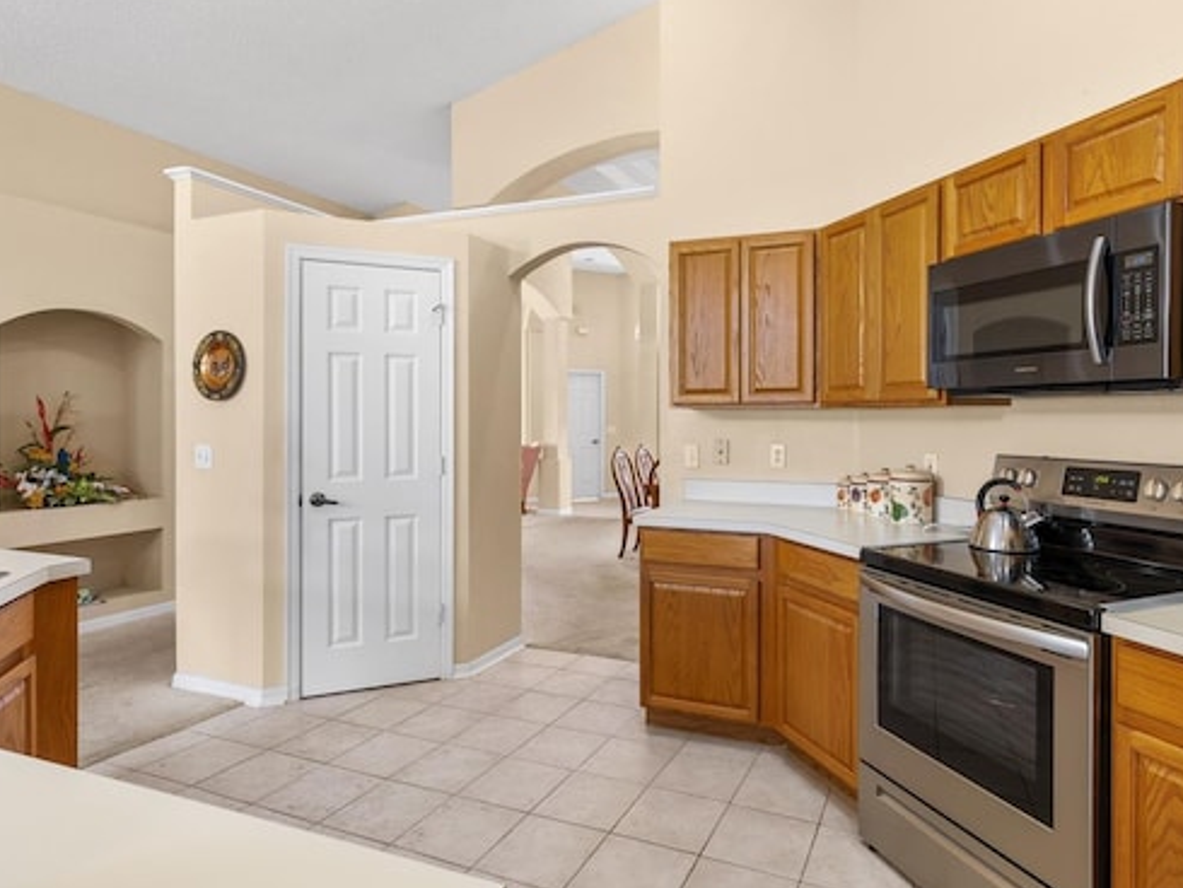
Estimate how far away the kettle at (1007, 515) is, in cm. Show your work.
Opposite edges: (1004, 476), (1004, 554)
Real span ≈ 23.4 cm
Apparent span = 554 - 476 = 78 px
Focal length ≈ 770 px
Distance from the camera = focal length * real span / apparent span = 770 * 23.4 / 78 = 231.0 cm
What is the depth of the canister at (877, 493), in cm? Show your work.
Opposite edges: (881, 468), (882, 518)
Real span ≈ 20.3 cm
Apparent span = sqrt((882 - 881)^2 + (518 - 468)^2) = 50 px
Distance from the camera = focal length * real span / apparent span = 770 * 20.3 / 50 = 312.6 cm
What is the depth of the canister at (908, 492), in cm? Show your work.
Opposite edges: (911, 465), (911, 524)
Real span ≈ 22.9 cm
Apparent span = 524 - 465 = 59 px
Distance from the camera = focal length * real span / apparent span = 770 * 22.9 / 59 = 298.9 cm
